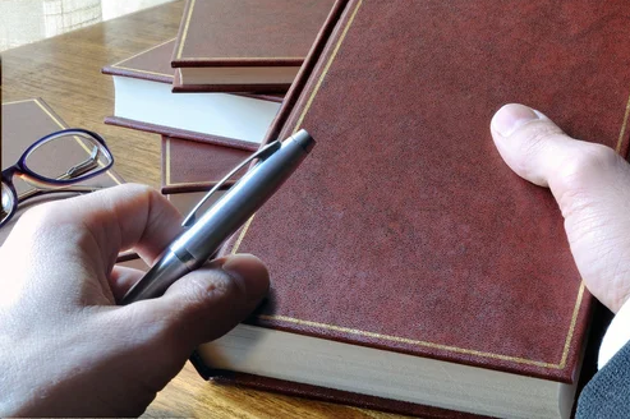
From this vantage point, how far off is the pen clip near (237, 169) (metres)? 0.561 m.
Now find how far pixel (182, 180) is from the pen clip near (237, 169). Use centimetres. 12.1 cm.
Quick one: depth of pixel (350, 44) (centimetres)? 66.4 cm.
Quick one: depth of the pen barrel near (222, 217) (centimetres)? 53.2 cm.
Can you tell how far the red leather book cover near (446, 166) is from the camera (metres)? 0.596 m.
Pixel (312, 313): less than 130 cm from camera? Yes.
